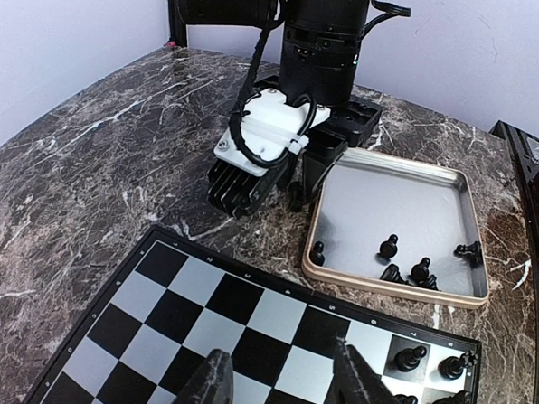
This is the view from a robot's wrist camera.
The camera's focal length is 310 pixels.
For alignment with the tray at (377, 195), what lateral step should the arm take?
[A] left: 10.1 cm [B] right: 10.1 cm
[B] right: 10.1 cm
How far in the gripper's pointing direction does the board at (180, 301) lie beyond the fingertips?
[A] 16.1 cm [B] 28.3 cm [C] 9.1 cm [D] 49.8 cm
[C] 9.1 cm
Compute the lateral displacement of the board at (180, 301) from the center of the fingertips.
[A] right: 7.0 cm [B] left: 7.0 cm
[B] left: 7.0 cm
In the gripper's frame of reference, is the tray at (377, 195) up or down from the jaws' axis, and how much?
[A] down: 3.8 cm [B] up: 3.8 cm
[A] down: 3.8 cm
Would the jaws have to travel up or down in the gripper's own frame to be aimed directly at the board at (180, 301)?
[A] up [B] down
[B] down
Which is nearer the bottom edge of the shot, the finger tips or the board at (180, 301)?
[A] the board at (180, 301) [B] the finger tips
[B] the finger tips
